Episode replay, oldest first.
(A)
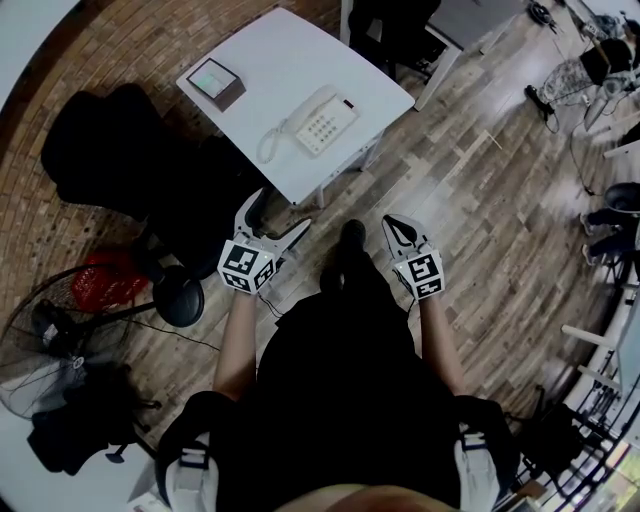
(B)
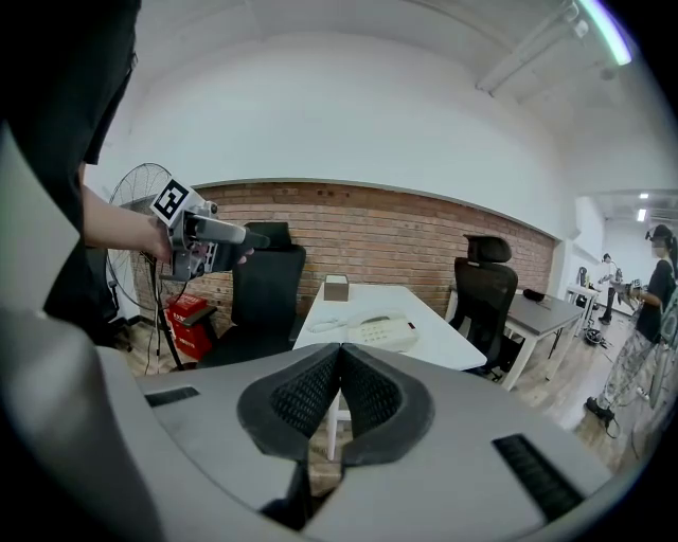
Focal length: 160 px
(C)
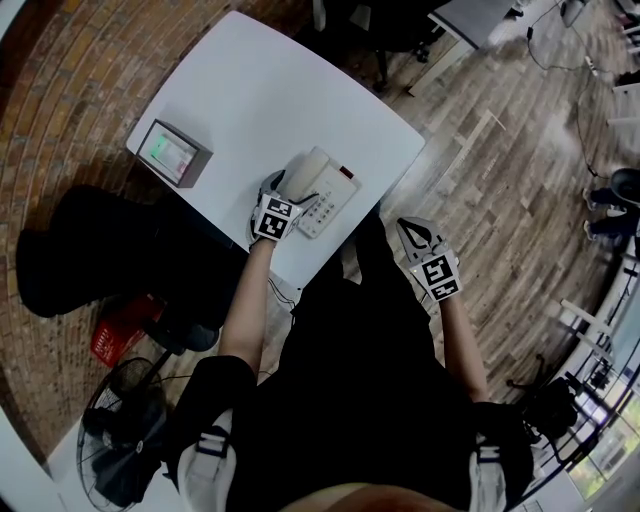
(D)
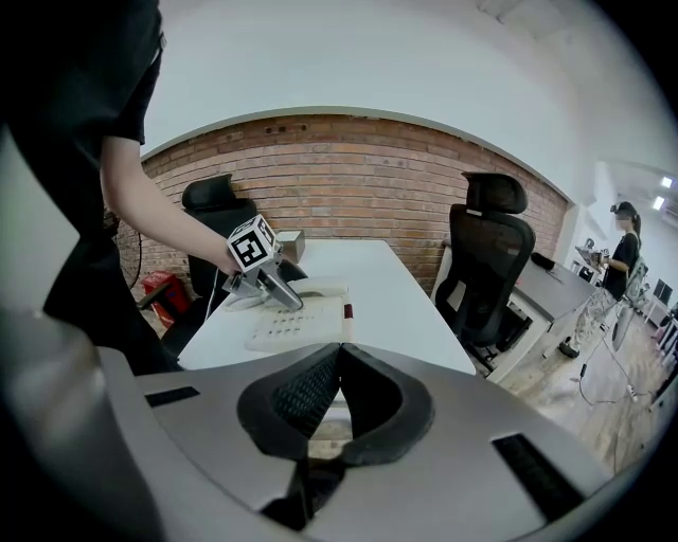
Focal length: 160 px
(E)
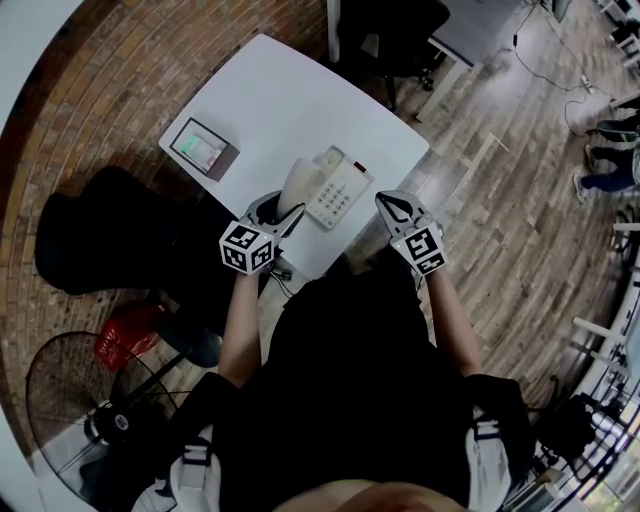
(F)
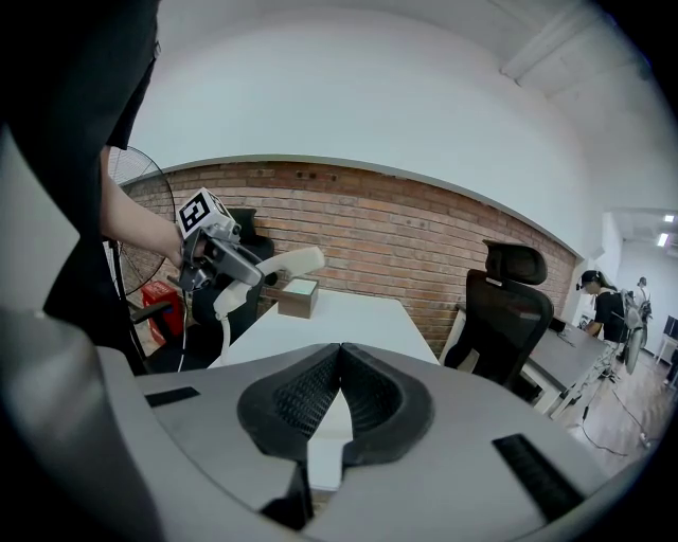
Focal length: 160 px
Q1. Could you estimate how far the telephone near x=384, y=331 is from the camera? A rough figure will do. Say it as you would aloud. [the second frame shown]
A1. forty-seven centimetres

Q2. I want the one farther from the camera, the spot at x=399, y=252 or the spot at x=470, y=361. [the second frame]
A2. the spot at x=399, y=252

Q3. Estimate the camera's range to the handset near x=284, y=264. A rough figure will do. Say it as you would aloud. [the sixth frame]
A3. twenty-three centimetres

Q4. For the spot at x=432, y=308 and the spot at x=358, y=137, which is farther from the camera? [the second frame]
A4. the spot at x=432, y=308

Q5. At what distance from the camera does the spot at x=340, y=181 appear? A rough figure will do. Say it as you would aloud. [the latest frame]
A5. eighty-four centimetres

